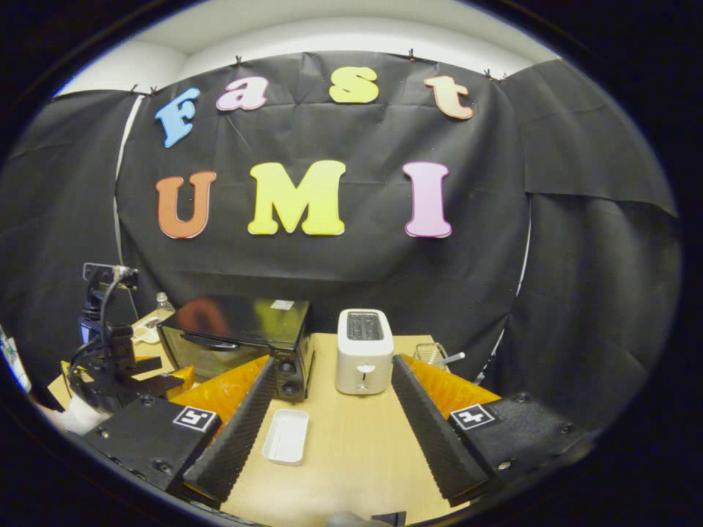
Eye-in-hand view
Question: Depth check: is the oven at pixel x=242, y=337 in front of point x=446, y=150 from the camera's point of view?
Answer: yes

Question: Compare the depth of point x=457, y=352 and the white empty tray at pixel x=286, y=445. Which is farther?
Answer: point x=457, y=352

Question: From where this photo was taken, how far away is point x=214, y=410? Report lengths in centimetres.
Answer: 6.8 centimetres

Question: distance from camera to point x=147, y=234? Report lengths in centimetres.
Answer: 73.3 centimetres

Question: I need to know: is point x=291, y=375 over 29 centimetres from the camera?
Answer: yes

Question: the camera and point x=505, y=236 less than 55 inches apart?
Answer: yes

